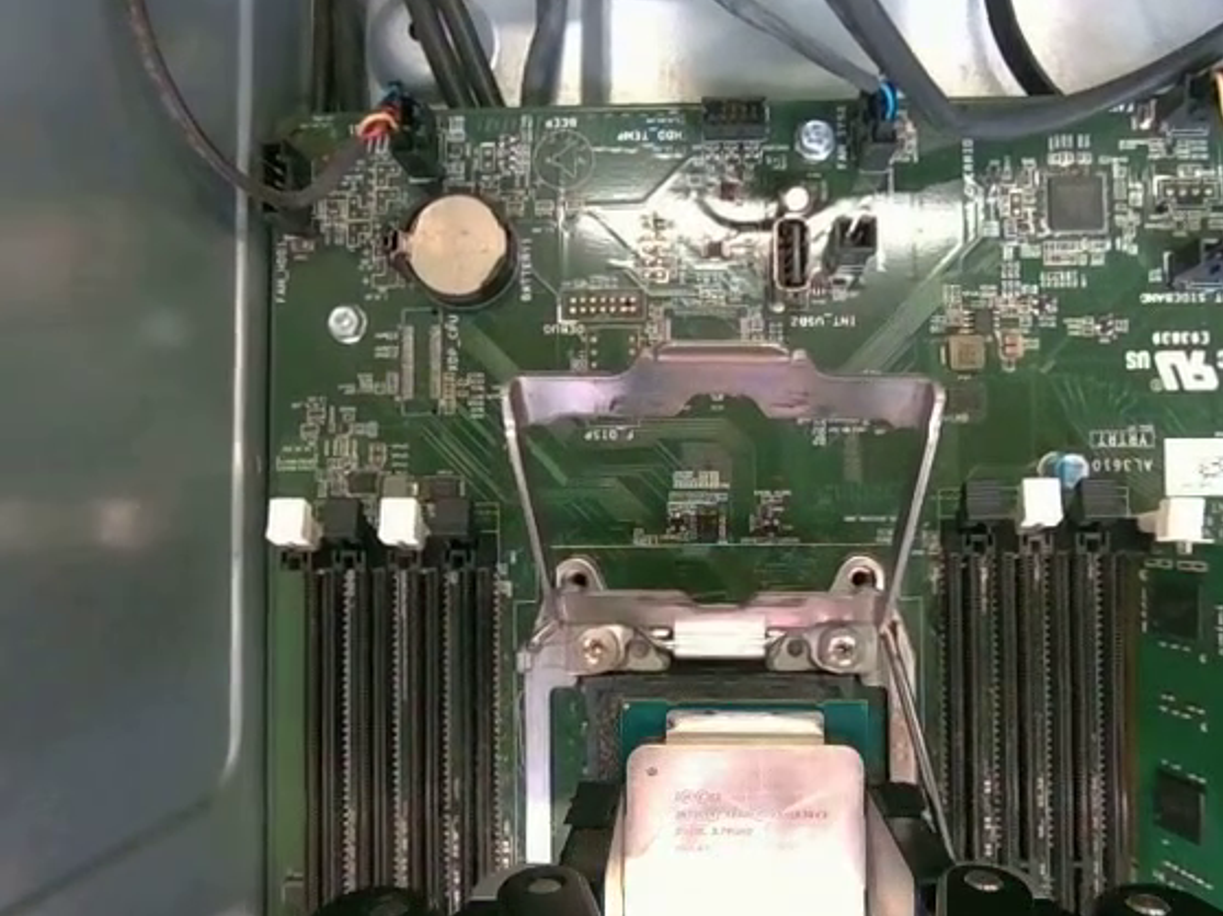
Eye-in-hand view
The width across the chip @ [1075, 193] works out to 0.012 meters.
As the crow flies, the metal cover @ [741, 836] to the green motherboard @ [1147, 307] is 0.128 meters.
